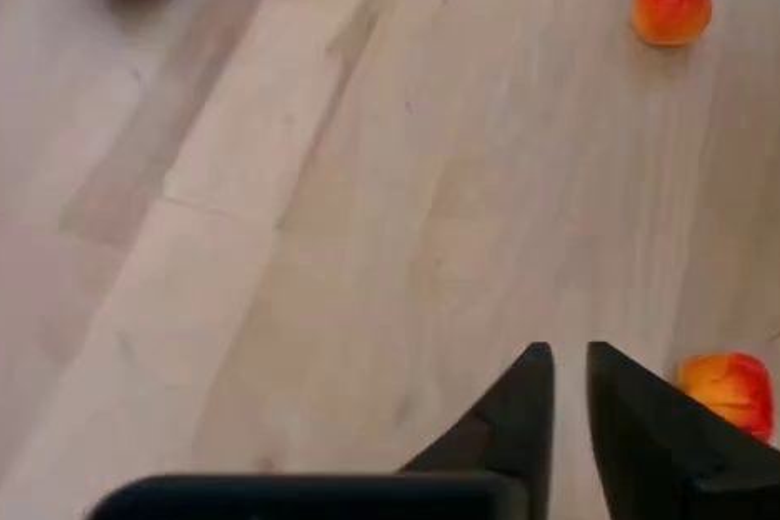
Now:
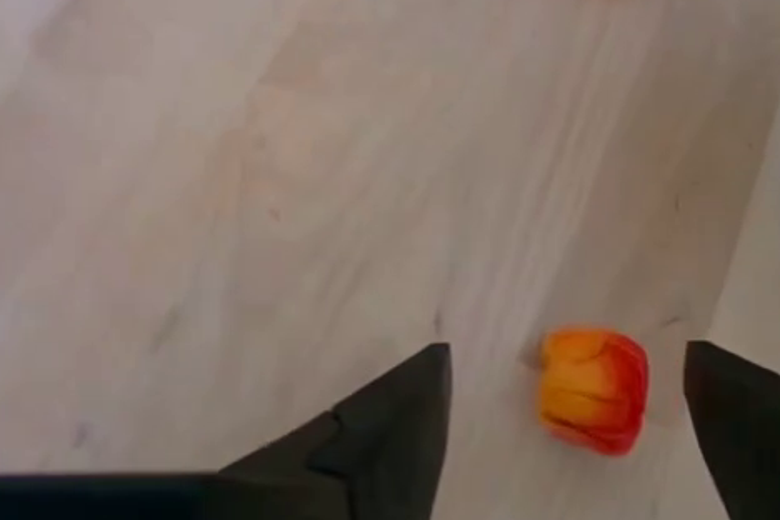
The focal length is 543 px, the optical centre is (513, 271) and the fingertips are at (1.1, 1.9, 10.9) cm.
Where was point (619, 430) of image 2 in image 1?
[757, 428]
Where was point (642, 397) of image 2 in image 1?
[770, 400]
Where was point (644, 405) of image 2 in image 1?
[772, 406]
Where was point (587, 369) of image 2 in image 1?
[721, 386]
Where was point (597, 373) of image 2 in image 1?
[729, 388]
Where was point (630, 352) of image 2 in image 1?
[751, 367]
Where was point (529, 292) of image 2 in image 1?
[657, 334]
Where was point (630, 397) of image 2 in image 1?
[760, 402]
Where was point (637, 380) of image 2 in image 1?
[762, 388]
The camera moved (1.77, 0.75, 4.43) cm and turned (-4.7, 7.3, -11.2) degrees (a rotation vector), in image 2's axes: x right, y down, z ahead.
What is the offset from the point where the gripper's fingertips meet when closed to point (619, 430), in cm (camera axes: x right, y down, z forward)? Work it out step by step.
Match in image 1: (757, 428)
Lens distortion: small
Without the rotation = (757, 428) rotated by (4.7, -7.3, 11.2) degrees = (646, 410)
Parallax in x = 646 - 619 = 27 px
Pixels from centre = 646 - 513 = 133 px
Depth = (focal length * move right - pixels from centre * move ahead) / parallax = (543 * 1.77 - 133 * 4.43) / 27 = (961.11 - 589.19) / 27 = 371.92 / 27 = 13.8 cm
Right of the camera = (x - centre x) * depth / focal length = (619 - 513) * 13.8 / 543 = 2.7 cm
Down from the camera = (y - centre y) * depth / focal length = (430 - 271) * 13.8 / 543 = 4.0 cm
Offset = (right, down, depth) - fingertips = (2.7, 4.0, 13.8) - (1.1, 1.9, 10.9) = (1.6, 2.1, 2.9) cm
Between the fingers? no
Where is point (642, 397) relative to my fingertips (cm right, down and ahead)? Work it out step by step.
Match in image 1: (770, 400)
Lens distortion: small
Without the rotation = (770, 400) rotated by (4.7, -7.3, 11.2) degrees = (663, 387)
Parallax in x = 663 - 642 = 21 px
Pixels from centre = 663 - 513 = 150 px
Depth = (focal length * move right - pixels from centre * move ahead) / parallax = (543 * 1.77 - 150 * 4.43) / 21 = (961.11 - 664.5) / 21 = 296.61 / 21 = 14.1 cm
Right of the camera = (x - centre x) * depth / focal length = (642 - 513) * 14.1 / 543 = 3.3 cm
Down from the camera = (y - centre y) * depth / focal length = (397 - 271) * 14.1 / 543 = 3.3 cm
Offset = (right, down, depth) - fingertips = (3.3, 3.3, 14.1) - (1.1, 1.9, 10.9) = (2.2, 1.4, 3.2) cm
Between the fingers? no
